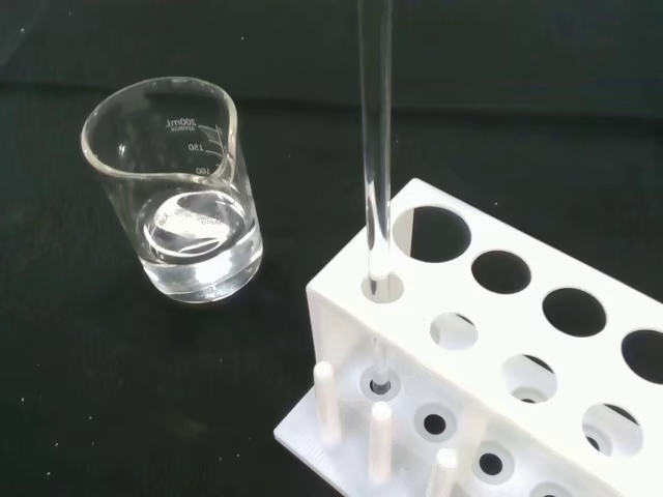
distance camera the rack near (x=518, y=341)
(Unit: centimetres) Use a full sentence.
In camera coordinates, the rack near (x=518, y=341) has a depth of 21.6 cm.
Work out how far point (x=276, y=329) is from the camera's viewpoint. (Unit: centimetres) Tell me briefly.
The depth at point (x=276, y=329) is 32.5 cm.
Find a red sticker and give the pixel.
I can't see the red sticker here.
